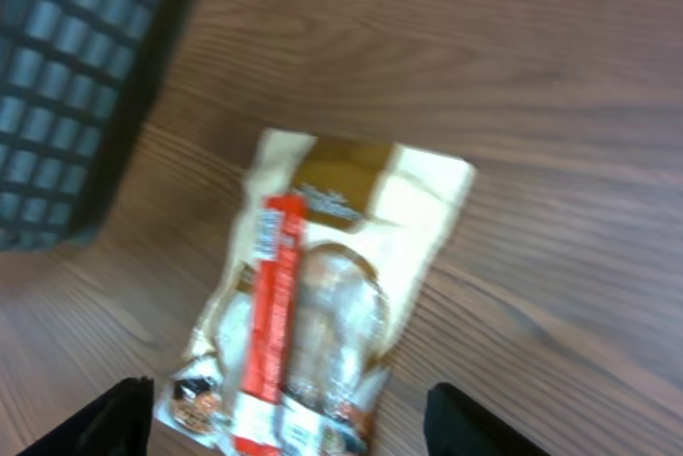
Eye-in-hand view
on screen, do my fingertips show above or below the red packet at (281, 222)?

below

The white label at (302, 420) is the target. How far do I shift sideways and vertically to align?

0.6 centimeters to the right, 13.0 centimeters down

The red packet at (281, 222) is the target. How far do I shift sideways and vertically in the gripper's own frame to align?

0.7 centimeters to the left, 3.5 centimeters down

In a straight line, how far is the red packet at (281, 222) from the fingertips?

19.0 centimeters

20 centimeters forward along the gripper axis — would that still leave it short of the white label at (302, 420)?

nope

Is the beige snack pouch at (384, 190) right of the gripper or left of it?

right

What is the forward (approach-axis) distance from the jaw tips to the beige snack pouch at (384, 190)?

17.9 centimeters

